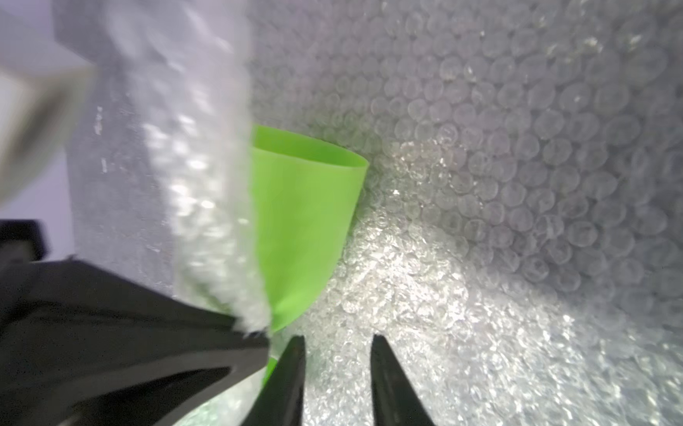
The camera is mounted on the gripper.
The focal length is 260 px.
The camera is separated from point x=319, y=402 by 19.5 cm.
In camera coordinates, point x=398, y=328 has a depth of 15.6 cm.
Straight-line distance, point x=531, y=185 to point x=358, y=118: 9.1 cm.
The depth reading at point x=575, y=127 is 10.6 cm.
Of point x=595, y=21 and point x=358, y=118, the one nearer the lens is point x=595, y=21.
